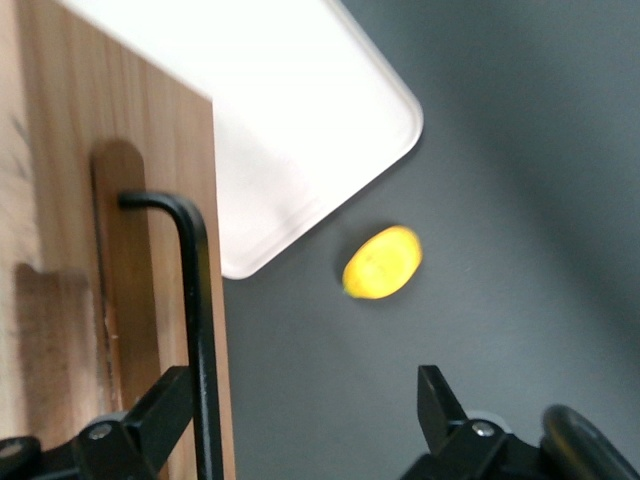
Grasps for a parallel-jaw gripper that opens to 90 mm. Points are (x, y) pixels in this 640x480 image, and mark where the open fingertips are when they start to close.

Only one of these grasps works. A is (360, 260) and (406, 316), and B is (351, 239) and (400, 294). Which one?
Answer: B

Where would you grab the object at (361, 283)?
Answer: [[357, 235], [404, 290]]

